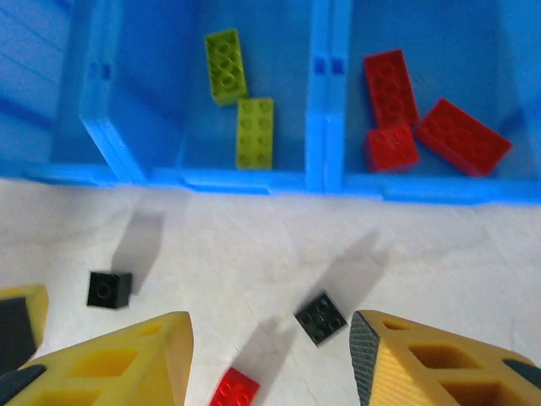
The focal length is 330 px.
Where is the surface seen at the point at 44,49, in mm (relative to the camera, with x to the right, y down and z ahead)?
(-228, -159, 338)

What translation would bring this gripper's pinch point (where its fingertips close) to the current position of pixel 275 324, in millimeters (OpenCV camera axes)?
(6, 70, 198)

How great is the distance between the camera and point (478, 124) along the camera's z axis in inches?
9.92

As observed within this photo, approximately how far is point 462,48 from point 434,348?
304 millimetres

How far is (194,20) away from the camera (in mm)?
333

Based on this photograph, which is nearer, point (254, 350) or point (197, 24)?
point (254, 350)

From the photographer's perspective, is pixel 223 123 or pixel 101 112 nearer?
pixel 101 112

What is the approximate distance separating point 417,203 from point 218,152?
184 mm

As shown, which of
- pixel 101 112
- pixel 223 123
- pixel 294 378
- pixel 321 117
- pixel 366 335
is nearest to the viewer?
pixel 366 335

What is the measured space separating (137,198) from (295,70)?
19.8 centimetres

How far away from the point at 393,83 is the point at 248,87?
0.132m

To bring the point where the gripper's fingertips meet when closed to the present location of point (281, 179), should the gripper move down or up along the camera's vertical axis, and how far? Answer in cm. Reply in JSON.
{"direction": "up", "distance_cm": 5.3}

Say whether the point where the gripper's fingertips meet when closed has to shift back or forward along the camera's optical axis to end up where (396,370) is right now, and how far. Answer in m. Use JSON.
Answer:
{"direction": "back", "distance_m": 0.030}

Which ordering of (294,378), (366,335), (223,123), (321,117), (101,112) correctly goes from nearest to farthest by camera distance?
(366,335)
(321,117)
(101,112)
(294,378)
(223,123)

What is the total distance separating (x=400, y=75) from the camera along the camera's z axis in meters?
0.276

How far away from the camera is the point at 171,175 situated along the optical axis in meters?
0.265

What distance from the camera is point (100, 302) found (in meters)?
0.299

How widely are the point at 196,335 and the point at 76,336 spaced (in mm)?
125

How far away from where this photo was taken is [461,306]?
265 mm

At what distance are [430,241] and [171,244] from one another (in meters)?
0.232

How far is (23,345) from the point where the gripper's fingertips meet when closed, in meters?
0.171

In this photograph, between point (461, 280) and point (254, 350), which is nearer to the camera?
point (461, 280)

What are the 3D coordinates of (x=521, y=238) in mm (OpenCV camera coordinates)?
(205, 27, 263)

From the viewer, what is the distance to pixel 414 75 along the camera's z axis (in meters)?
0.291

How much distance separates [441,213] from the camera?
0.908 ft

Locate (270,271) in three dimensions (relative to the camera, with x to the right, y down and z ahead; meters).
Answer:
(0.003, 0.060, 0.297)

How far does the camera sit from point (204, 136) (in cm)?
32.0
